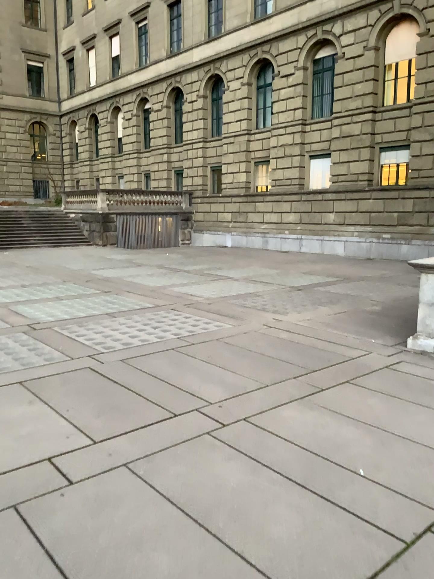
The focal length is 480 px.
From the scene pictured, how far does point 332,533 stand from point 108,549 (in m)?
1.19

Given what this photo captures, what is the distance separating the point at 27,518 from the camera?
2.68 meters

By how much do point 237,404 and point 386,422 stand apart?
1269 mm

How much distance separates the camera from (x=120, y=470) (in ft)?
10.5

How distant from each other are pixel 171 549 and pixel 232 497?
1.89 ft

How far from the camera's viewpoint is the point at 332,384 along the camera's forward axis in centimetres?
481

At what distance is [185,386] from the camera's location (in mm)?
4750

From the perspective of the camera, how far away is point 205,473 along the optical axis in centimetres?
320

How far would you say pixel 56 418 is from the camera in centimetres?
399

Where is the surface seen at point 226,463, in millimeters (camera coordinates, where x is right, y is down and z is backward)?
(69, 1248, -3318)

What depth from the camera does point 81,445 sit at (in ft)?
11.6

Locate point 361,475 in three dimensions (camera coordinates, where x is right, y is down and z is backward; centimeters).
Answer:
(96, 127, -318)

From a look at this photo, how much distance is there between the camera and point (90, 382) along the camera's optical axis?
15.8ft

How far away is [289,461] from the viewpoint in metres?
3.36

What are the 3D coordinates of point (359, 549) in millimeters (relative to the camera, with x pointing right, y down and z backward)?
(739, 1374, -2475)
